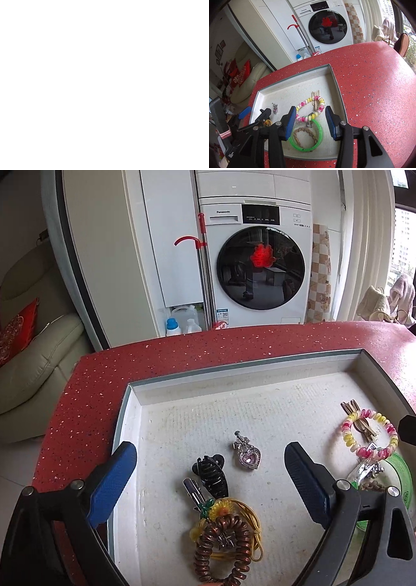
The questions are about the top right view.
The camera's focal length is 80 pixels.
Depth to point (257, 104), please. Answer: 0.262 m
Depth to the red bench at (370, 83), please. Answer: 0.158 m
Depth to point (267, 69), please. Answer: 0.993 m
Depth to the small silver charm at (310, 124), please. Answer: 0.158 m
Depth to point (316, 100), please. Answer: 0.186 m
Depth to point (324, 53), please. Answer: 0.305 m
